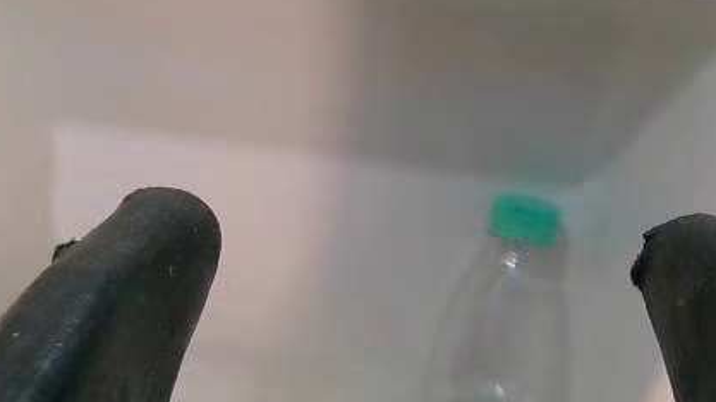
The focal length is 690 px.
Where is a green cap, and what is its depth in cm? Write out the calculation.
Location: (526, 219)
Endpoints: (493, 211), (560, 227)
Span in the image = √((560 - 493)² + (227 - 211)²) = 69 px
Real span ≈ 2.9 cm
Depth = focal length × real span / span in the image = 690 × 2.9 / 69 = 29.0 cm
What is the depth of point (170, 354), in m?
0.09
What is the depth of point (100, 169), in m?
0.31
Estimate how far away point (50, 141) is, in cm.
30.7
